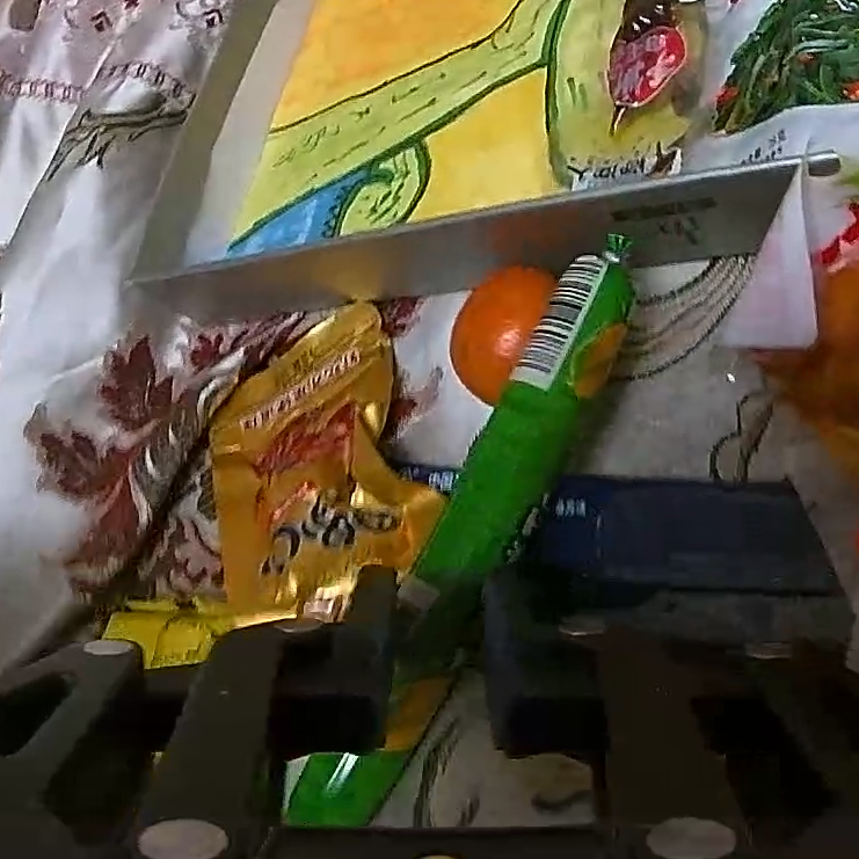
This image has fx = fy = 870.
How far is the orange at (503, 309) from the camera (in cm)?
21.1
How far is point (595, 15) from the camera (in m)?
0.252
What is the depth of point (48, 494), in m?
0.257
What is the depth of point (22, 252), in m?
0.295
